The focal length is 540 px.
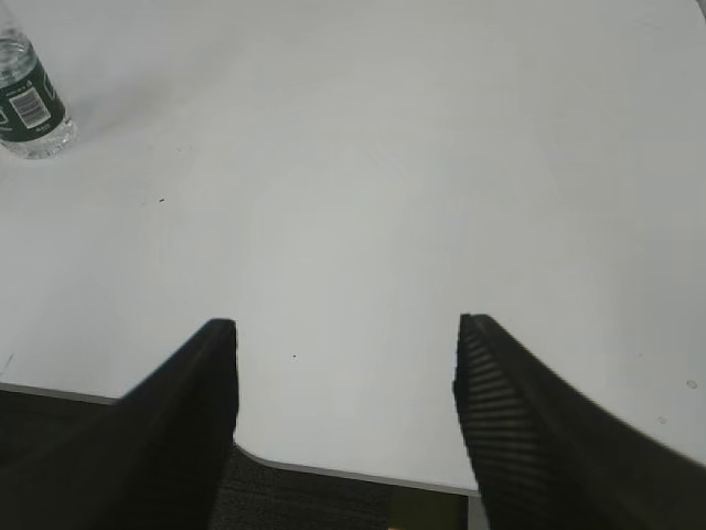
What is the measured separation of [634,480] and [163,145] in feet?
1.558

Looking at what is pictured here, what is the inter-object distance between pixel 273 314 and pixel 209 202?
0.388ft

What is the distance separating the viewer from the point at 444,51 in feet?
1.864

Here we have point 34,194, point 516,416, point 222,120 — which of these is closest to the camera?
point 516,416

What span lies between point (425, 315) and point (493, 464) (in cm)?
28.9

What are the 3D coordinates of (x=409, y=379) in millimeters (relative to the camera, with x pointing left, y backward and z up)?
(-36, -357, -88)

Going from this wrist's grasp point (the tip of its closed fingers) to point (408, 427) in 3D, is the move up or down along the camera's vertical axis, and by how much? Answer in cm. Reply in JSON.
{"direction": "down", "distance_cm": 8.8}

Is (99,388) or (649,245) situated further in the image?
(649,245)

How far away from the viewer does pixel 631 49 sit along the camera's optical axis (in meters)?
0.578

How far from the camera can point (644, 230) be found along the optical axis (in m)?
0.437

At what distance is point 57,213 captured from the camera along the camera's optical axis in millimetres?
431

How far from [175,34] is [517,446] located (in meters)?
0.589

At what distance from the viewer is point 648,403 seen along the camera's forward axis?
353 mm

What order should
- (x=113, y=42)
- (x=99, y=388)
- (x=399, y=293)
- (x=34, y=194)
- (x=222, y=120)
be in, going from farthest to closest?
(x=113, y=42), (x=222, y=120), (x=34, y=194), (x=399, y=293), (x=99, y=388)

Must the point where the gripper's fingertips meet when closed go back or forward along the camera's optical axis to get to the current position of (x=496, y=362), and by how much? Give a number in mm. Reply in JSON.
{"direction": "back", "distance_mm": 26}

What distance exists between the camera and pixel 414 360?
1.197ft

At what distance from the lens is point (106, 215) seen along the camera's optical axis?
0.431 m

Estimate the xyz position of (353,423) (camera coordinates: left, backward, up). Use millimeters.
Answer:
(1, -338, -111)

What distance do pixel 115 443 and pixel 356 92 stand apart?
0.488m

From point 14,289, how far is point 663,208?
0.505 m

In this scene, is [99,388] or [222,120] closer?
[99,388]

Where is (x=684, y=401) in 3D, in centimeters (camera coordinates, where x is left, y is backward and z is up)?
(-21.4, -35.5, -10.2)

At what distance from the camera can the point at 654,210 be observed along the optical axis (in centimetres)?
45.0

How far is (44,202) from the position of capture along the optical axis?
43.7 cm

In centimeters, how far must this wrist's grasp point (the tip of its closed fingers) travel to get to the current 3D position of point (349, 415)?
23.5

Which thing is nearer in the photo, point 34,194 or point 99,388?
point 99,388

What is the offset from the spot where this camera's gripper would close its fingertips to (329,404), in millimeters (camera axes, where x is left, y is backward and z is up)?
(16, -224, -76)
